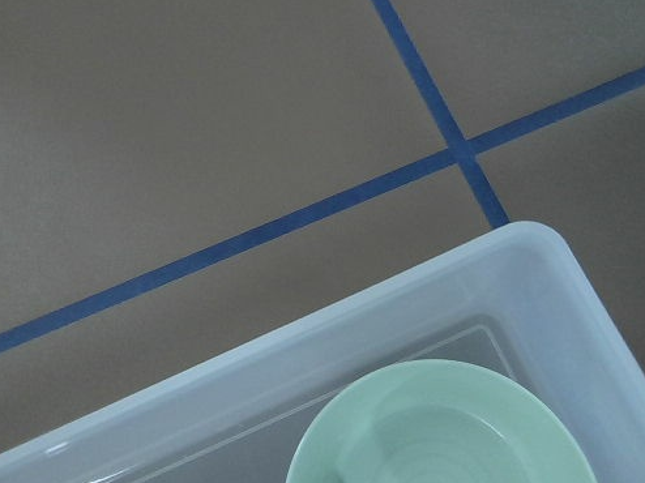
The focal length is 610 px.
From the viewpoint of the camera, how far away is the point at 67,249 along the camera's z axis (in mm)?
331

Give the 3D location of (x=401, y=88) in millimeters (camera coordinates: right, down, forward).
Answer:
(44, -86, 339)

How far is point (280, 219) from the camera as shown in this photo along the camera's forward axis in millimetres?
323

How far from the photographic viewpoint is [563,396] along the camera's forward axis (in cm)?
26.7

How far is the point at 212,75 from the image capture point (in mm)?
355

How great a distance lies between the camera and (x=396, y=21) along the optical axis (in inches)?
13.88

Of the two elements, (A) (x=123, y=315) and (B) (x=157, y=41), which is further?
(B) (x=157, y=41)

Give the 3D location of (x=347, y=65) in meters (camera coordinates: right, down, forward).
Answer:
(0.015, -0.101, 0.347)

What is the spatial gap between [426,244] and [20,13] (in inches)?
11.71

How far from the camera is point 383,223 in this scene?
316 mm

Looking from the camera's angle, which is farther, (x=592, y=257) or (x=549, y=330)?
(x=592, y=257)

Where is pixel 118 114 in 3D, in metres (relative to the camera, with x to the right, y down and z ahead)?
(-0.120, -0.075, 0.354)

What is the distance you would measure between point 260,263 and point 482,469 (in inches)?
5.65

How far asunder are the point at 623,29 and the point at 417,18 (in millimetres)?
115

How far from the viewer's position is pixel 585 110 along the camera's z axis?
0.323 m

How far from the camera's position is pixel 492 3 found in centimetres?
34.9

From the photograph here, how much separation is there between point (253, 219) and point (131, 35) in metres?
0.148

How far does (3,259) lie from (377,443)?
0.223 meters

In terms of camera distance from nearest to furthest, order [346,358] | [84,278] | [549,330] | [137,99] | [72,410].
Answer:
1. [549,330]
2. [346,358]
3. [72,410]
4. [84,278]
5. [137,99]

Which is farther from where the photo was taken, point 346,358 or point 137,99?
point 137,99

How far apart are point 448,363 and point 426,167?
0.361ft

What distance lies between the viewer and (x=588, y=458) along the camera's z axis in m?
0.254

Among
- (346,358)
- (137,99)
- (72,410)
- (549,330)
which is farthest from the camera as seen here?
(137,99)
